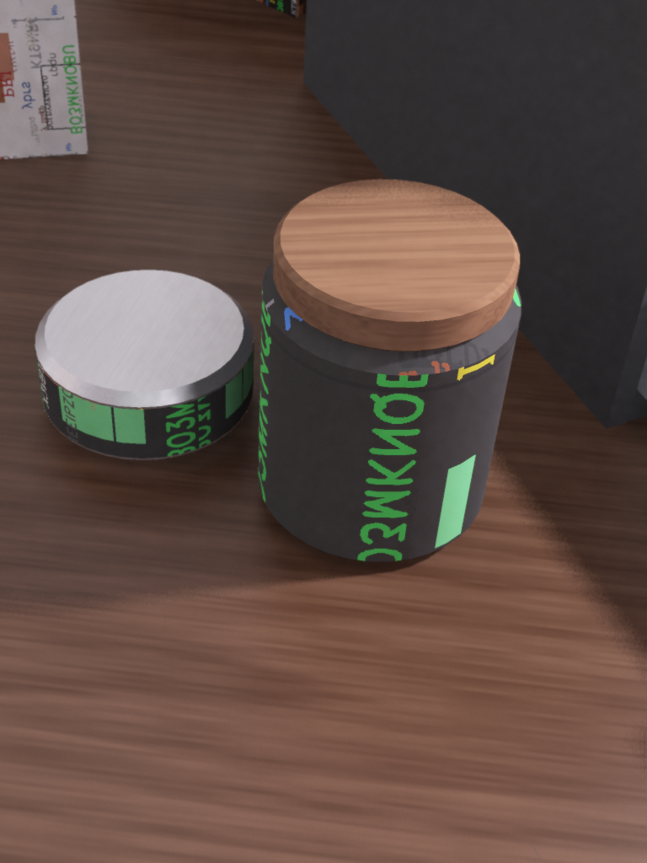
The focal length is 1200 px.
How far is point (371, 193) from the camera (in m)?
0.405
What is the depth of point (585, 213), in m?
0.468
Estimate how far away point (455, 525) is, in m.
0.428
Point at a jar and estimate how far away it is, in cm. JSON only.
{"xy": [384, 366], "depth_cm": 36.6}
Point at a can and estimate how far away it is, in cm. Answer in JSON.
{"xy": [146, 364], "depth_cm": 45.2}
